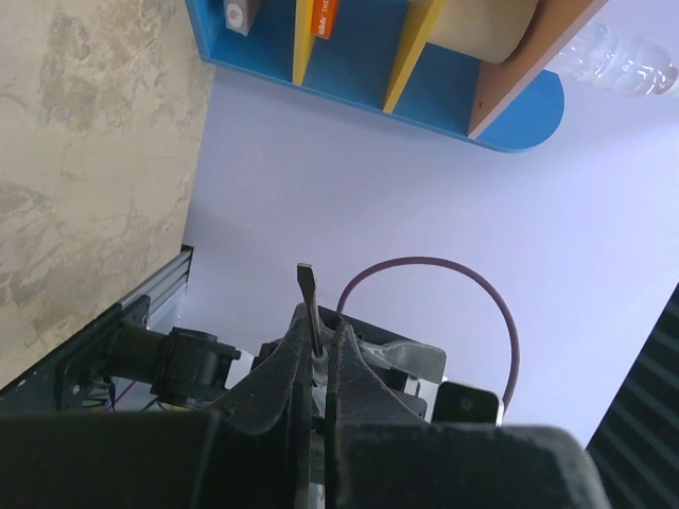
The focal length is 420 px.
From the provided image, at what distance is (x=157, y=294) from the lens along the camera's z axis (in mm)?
654

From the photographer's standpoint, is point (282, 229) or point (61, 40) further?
point (282, 229)

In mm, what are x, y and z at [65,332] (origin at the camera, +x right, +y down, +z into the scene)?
(-284, 75, 413)

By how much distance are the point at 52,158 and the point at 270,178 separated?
423mm

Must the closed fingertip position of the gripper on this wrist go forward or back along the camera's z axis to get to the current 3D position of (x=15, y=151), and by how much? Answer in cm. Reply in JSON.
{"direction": "forward", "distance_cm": 13.3}

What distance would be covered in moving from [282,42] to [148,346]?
17.30 inches

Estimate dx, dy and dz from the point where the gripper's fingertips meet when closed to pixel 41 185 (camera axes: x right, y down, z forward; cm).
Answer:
(-22.8, -8.1, 16.9)

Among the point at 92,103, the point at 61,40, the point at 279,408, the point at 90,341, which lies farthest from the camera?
the point at 90,341

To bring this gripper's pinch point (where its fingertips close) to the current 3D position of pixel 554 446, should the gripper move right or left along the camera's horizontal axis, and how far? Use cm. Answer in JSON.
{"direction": "right", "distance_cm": 2.5}

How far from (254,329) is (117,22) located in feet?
1.908

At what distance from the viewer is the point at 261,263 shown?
2.559 feet

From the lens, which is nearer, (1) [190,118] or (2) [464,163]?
(1) [190,118]

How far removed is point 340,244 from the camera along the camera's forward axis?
2.519ft

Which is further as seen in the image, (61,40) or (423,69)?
(423,69)

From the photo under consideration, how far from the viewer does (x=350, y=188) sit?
73.5 centimetres

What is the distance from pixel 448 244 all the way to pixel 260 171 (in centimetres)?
36.5

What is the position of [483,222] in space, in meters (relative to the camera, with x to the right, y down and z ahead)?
(0.250, -0.065, 0.753)

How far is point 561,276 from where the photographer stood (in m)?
0.785

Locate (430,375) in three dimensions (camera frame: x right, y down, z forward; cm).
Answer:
(5.2, 7.4, 25.7)

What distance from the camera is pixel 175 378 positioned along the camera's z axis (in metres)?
0.478

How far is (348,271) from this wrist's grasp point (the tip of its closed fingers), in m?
0.637

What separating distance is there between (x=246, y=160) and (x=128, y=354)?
37.7cm

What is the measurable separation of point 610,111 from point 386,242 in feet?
1.444

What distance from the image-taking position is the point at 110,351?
483mm

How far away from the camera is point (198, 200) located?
0.741 meters

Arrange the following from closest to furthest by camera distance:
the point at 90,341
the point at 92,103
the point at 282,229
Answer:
the point at 92,103 < the point at 90,341 < the point at 282,229

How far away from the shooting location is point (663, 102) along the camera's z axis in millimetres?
693
